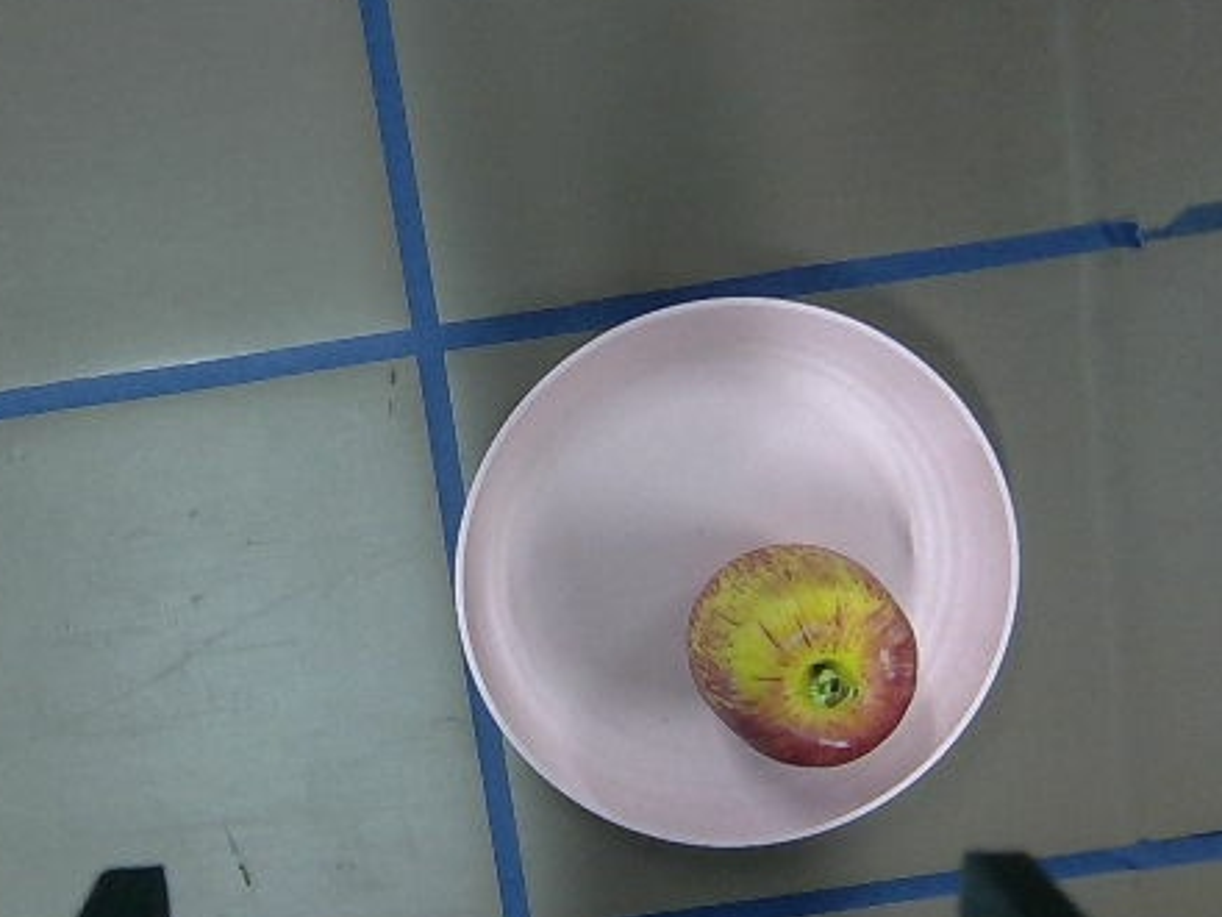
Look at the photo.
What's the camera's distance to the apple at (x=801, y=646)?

16.2 inches

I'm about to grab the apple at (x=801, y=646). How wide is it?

2.9 inches

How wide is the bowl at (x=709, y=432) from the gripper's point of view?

7.8 inches

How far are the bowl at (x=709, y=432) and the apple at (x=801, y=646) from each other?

3.6 inches

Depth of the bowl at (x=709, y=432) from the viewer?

18.6 inches

